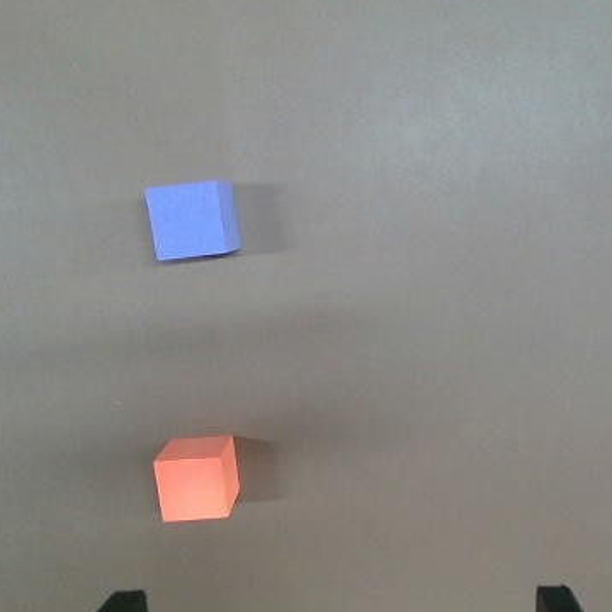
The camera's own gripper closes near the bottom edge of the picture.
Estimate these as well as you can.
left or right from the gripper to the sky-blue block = Left.
